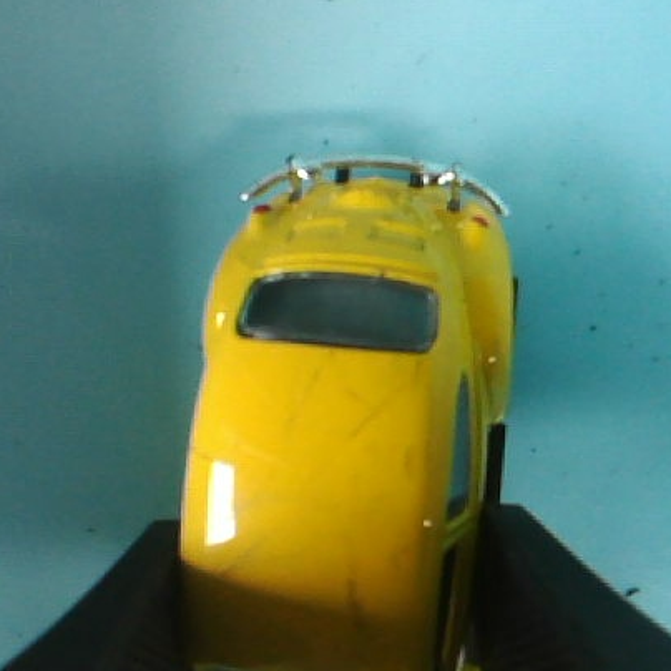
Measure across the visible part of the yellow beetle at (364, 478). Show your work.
Physical size ~ 3.9 cm
Endpoints: (188, 465), (485, 488)
Size in the image = sqrt((485 - 188)**2 + (488 - 465)**2) = 298 px
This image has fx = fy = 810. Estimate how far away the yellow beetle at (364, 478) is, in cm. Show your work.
Depth = focal length * physical size / size in the image = 810 * 3.9 / 298 = 10.6 cm
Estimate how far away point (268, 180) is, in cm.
14.2
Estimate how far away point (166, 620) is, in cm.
9.3
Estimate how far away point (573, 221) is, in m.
0.145
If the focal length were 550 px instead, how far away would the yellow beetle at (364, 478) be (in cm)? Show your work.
Depth = focal length * physical size / size in the image = 550 * 3.9 / 298 = 7.2 cm
